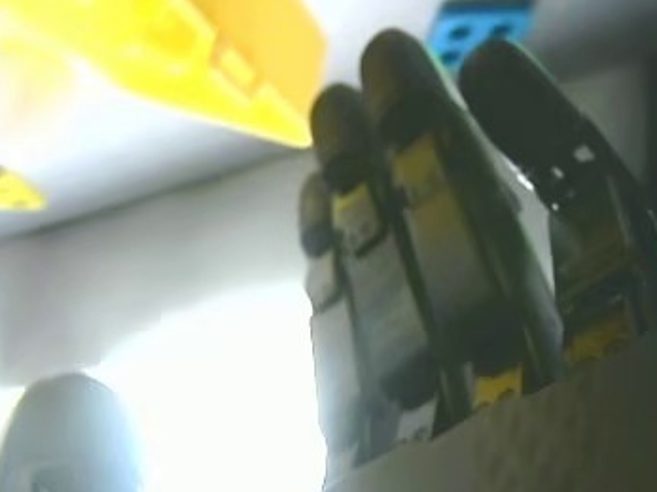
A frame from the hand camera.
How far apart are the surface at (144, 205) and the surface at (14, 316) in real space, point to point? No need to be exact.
approx. 148 millimetres
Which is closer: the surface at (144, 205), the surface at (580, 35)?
the surface at (580, 35)
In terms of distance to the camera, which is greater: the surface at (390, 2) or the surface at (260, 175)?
the surface at (260, 175)
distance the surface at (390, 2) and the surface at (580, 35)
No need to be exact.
approx. 132 millimetres
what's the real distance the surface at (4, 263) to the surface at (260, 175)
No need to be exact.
approx. 230 millimetres
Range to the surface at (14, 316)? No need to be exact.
approx. 518 millimetres
